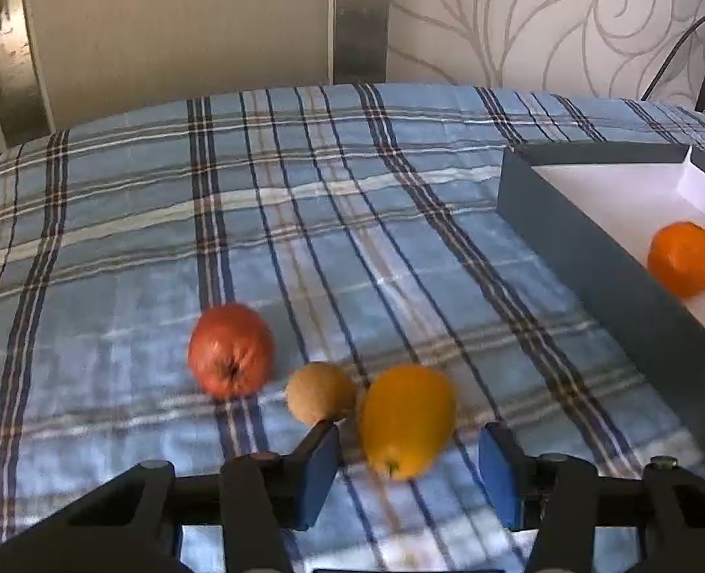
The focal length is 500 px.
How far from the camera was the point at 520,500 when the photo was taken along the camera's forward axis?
0.10 metres

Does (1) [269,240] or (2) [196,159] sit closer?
(1) [269,240]

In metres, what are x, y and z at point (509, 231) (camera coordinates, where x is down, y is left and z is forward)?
(-0.032, -0.087, 0.267)

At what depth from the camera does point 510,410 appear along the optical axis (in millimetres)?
175

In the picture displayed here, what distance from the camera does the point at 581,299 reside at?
0.718ft

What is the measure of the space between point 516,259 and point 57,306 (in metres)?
0.24

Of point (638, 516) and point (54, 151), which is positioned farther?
point (54, 151)

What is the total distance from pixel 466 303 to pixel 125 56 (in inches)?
15.27

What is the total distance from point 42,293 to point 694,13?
2.689 ft

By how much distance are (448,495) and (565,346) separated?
89 mm

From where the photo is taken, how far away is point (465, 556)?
0.441 ft

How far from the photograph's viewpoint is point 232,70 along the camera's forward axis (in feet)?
1.42

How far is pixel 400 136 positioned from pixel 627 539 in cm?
29.4

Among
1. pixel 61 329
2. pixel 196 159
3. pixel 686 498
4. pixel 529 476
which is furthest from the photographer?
pixel 196 159

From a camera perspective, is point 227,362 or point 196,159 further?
point 196,159

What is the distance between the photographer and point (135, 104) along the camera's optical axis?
0.42 metres

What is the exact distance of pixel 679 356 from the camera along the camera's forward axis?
0.523 feet

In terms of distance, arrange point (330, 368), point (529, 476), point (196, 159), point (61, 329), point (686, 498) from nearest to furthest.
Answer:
1. point (686, 498)
2. point (529, 476)
3. point (330, 368)
4. point (61, 329)
5. point (196, 159)

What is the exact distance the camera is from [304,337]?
20.7 centimetres

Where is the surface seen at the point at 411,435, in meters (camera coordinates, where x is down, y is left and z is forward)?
(0.045, -0.017, 0.145)

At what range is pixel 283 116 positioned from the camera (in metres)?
0.34

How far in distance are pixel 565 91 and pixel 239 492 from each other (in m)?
0.65

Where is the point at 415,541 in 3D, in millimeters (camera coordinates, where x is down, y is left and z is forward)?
(79, -18, 139)
